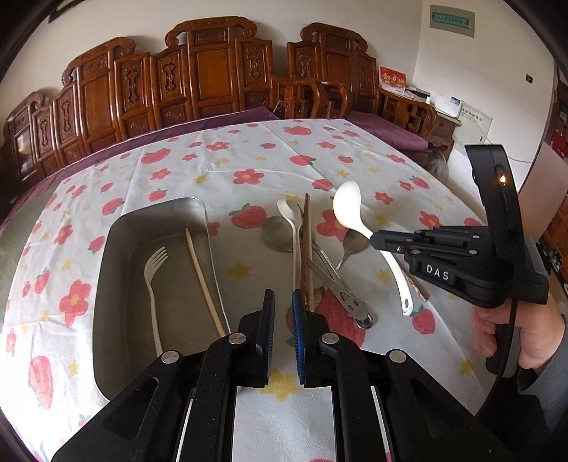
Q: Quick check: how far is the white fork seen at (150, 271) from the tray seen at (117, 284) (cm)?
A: Roughly 4 cm in a straight line.
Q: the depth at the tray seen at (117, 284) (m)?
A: Depth: 0.18 m.
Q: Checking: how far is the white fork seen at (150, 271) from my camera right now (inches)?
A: Roughly 8 in from the viewpoint.
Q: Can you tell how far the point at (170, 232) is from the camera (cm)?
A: The point at (170, 232) sits about 26 cm away.
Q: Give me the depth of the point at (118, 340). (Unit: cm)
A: It's 15 cm away.
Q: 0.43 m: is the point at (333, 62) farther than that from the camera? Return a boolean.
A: true
